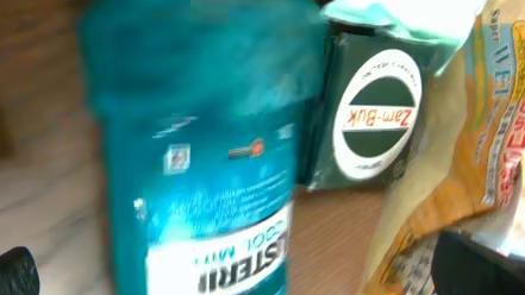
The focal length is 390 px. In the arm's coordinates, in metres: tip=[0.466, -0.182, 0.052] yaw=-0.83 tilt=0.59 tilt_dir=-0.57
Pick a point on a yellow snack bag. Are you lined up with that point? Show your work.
Yellow snack bag: pixel (514, 125)
Where the gripper would land: (176, 228)
Offset right in the picture: about 0.131 m
Offset up in the picture: about 0.021 m
Picture right, in the arm's axes = (cos(yaw), sin(yaw)) = (cos(-0.83), sin(-0.83)) = (0.675, -0.738)
Picture up, in the arm's axes = (-sin(yaw), cos(yaw)) = (0.738, 0.675)
Move = offset right * picture right + offset up * picture up = 0.131 * (0.675, -0.738) + 0.021 * (0.738, 0.675) = (0.104, -0.083) m
Target = tip + move = (0.466, -0.182) + (0.104, -0.083) = (0.570, -0.265) m
Length of the move = sqrt(0.104^2 + (-0.083)^2) = 0.133 m
Lined up (within 0.02 m)? 0.133 >= 0.02, so no
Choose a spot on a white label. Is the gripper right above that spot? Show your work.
White label: pixel (175, 159)
Where the gripper would land: (176, 228)
Offset right in the picture: about 0.000 m
Offset up in the picture: about 0.021 m
Picture right, in the arm's axes = (cos(yaw), sin(yaw)) = (cos(-0.83), sin(-0.83)) = (0.675, -0.738)
Picture up, in the arm's axes = (-sin(yaw), cos(yaw)) = (0.738, 0.675)
Move = offset right * picture right + offset up * picture up = 0.000 * (0.675, -0.738) + 0.021 * (0.738, 0.675) = (0.015, 0.014) m
Target = tip + move = (0.466, -0.182) + (0.015, 0.014) = (0.481, -0.168) m
Length of the move = sqrt(0.015^2 + 0.014^2) = 0.021 m
Lined up (within 0.02 m)? 0.021 >= 0.02, so no
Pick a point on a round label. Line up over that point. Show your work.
Round label: pixel (370, 111)
Where the gripper would land: (176, 228)
Offset right in the picture: about 0.092 m
Offset up in the picture: about 0.024 m
Picture right, in the arm's axes = (cos(yaw), sin(yaw)) = (cos(-0.83), sin(-0.83)) = (0.675, -0.738)
Picture up, in the arm's axes = (-sin(yaw), cos(yaw)) = (0.738, 0.675)
Move = offset right * picture right + offset up * picture up = 0.092 * (0.675, -0.738) + 0.024 * (0.738, 0.675) = (0.080, -0.052) m
Target = tip + move = (0.466, -0.182) + (0.080, -0.052) = (0.546, -0.234) m
Length of the move = sqrt(0.080^2 + (-0.052)^2) = 0.095 m
Lined up to begin with (within 0.02 m)? 0.095 >= 0.02, so no
